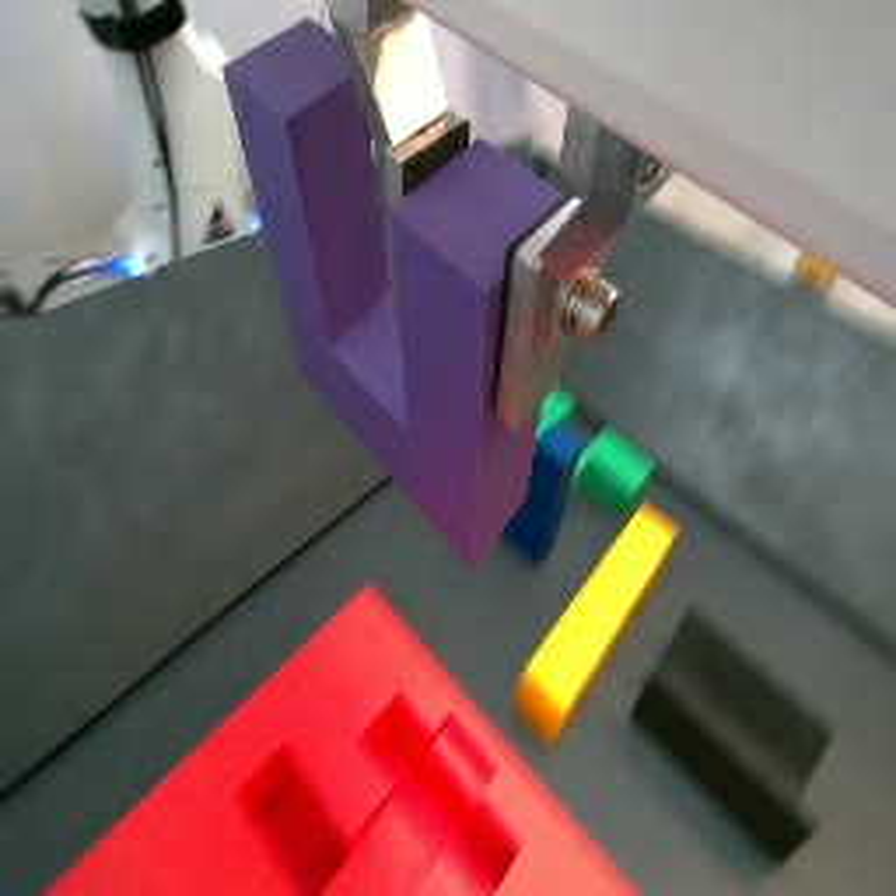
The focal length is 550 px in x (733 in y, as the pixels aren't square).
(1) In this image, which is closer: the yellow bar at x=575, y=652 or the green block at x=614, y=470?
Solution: Should be the yellow bar.
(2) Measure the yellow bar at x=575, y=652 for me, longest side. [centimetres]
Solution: It comes to about 20.3 cm.
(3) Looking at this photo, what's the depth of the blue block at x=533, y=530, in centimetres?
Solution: Close to 49.7 cm.
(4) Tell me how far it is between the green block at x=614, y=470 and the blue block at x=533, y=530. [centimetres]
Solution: Approximately 12.0 cm.
